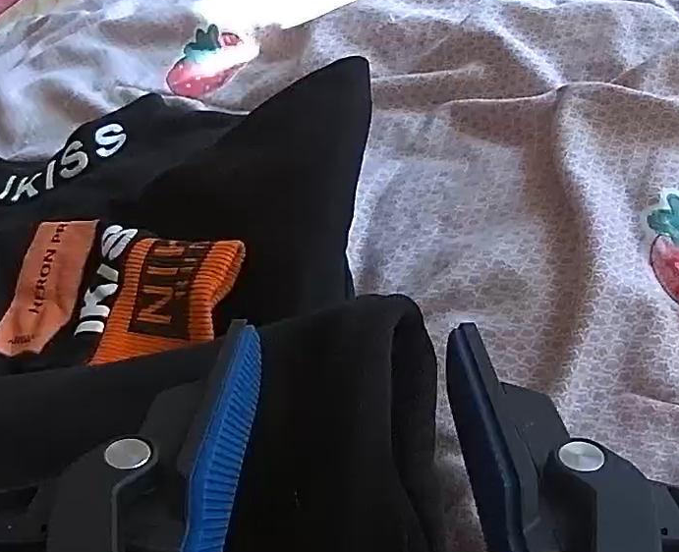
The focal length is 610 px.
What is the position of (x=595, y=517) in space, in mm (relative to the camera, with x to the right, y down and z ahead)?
(31, 31, 66)

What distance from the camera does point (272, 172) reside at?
221 millimetres

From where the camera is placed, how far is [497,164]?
0.771 feet

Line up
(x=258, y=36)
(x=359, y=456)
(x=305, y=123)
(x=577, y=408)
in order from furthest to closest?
(x=258, y=36), (x=305, y=123), (x=577, y=408), (x=359, y=456)

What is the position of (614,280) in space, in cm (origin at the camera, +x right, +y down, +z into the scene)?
(8.7, 0.3, 17.7)

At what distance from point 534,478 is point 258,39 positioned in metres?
0.327

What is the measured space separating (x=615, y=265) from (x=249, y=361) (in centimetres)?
12.9

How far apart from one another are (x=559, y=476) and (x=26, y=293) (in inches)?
9.67

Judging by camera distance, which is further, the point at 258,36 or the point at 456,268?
the point at 258,36

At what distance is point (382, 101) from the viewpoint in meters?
0.277

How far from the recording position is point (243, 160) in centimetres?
23.3

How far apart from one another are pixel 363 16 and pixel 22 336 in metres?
0.229

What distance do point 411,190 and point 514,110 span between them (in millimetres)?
57

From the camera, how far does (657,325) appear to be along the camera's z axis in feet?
0.548

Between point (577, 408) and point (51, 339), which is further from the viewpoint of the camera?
point (51, 339)

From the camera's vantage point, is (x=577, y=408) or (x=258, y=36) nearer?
(x=577, y=408)

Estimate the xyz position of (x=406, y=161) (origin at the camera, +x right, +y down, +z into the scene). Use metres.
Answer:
(0.029, -0.049, 0.255)

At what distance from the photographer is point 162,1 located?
0.422 m

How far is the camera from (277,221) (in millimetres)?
210

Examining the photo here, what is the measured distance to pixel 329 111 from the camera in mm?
224

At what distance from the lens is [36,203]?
0.995ft

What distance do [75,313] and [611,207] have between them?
0.693ft

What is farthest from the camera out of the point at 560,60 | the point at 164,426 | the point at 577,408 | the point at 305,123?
the point at 560,60
